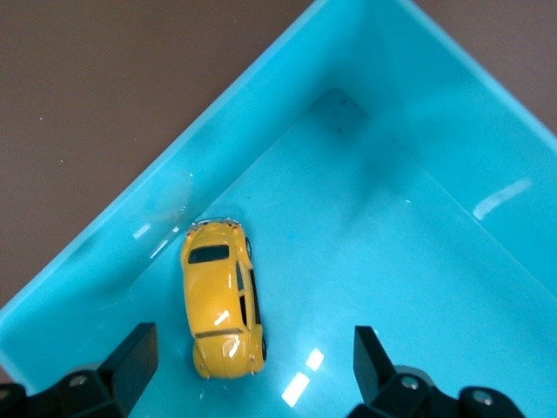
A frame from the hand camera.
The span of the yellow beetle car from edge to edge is 0.048 m.
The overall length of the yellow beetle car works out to 0.103 m.
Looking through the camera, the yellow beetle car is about 0.204 m away.
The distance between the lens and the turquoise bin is 0.188 m.
